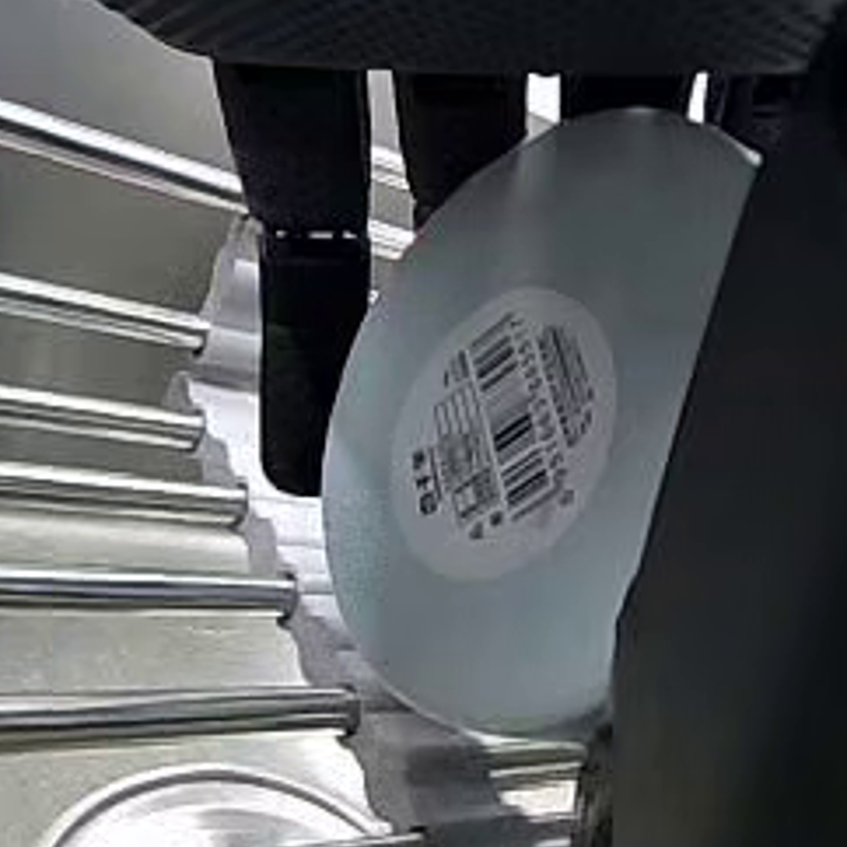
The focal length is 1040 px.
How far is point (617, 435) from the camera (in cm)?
9.7
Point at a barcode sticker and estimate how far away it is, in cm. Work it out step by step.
Pixel: (512, 411)
Endpoints: (449, 575), (560, 296)
Span in pixels = sqrt((560 - 449)**2 + (575 - 296)**2) = 300 px
Real span ~ 3.1 cm
Distance = focal length * real span / span in pixels = 1040 * 3.1 / 300 = 10.7 cm
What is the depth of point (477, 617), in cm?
10.5
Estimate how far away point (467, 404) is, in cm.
11.2
